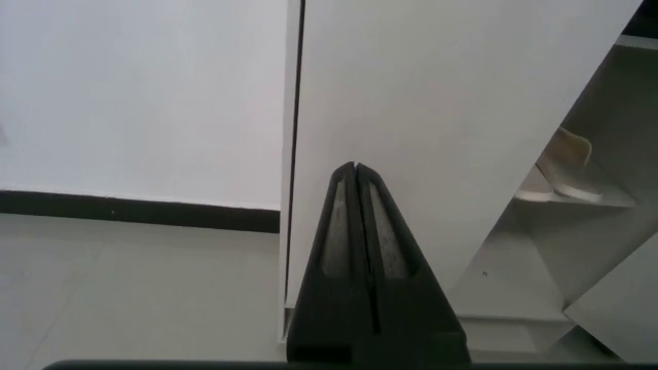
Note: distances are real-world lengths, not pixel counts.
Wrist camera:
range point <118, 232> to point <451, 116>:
82.8 centimeters
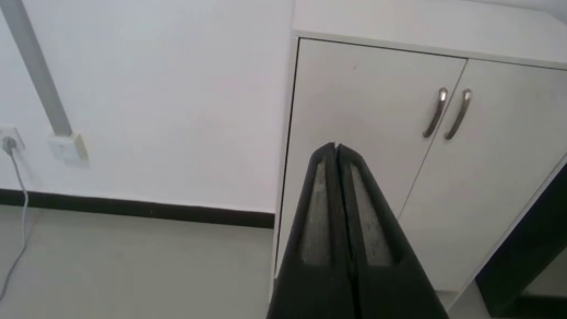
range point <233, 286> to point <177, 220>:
32.8 centimeters
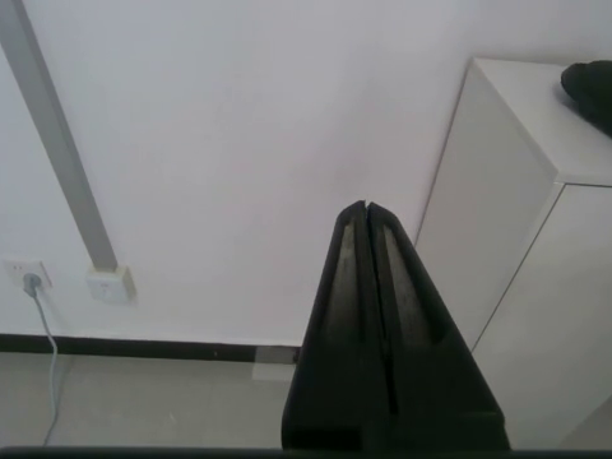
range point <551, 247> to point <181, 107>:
56.2 centimeters
